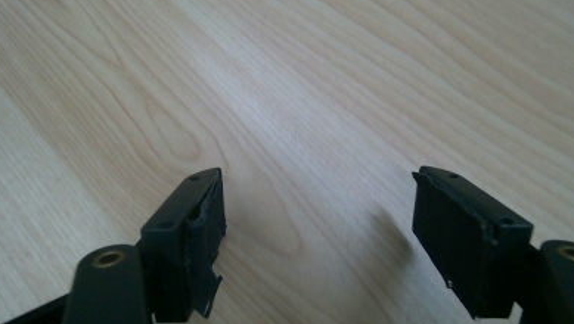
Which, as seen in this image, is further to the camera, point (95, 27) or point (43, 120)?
point (95, 27)

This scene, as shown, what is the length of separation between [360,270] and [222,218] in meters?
0.049

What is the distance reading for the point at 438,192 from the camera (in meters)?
0.080

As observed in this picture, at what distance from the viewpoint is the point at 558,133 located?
0.134 metres

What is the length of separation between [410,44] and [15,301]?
7.00 inches

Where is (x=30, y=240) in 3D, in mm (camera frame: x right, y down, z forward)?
(-82, 25, 102)

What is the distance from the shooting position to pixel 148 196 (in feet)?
0.364

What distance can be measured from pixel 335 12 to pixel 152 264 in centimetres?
14.1

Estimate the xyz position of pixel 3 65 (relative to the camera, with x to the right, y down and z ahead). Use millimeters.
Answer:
(-113, -39, 130)

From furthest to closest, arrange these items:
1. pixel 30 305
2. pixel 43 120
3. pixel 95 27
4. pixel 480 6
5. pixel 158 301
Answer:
1. pixel 480 6
2. pixel 95 27
3. pixel 43 120
4. pixel 30 305
5. pixel 158 301

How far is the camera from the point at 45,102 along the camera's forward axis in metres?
0.124

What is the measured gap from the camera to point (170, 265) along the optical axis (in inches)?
2.53

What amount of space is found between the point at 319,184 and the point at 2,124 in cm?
11.9

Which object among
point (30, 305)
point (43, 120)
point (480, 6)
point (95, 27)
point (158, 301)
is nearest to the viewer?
point (158, 301)

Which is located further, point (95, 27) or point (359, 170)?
point (95, 27)

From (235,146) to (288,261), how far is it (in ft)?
0.153

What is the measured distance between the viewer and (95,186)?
111 mm

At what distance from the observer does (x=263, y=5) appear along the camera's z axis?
0.155 metres

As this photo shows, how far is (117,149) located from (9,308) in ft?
0.185

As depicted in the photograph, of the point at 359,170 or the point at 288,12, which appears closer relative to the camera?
the point at 359,170

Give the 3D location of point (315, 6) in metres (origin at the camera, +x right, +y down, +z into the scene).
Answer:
(0.014, -0.076, 0.157)

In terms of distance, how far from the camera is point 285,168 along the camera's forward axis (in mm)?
119

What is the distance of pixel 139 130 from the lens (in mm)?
122
